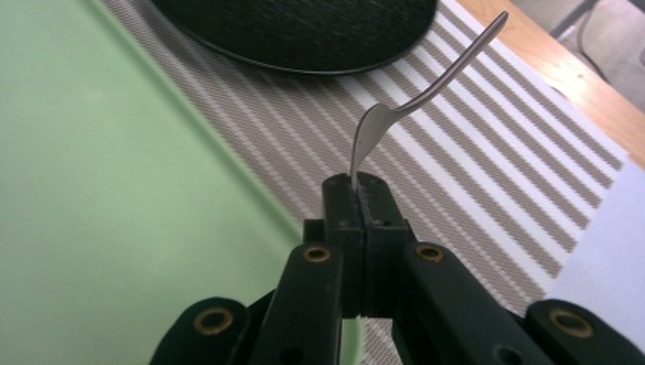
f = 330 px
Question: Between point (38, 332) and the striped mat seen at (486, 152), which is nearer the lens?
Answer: That's point (38, 332).

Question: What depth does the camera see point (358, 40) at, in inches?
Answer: Approximately 8.3in.

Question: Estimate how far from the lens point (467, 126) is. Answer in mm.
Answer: I'd estimate 220mm.

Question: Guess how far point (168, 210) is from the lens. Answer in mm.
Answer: 156mm from the camera.

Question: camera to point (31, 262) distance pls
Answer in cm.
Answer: That's 13.7cm.

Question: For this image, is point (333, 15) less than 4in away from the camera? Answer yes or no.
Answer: No.

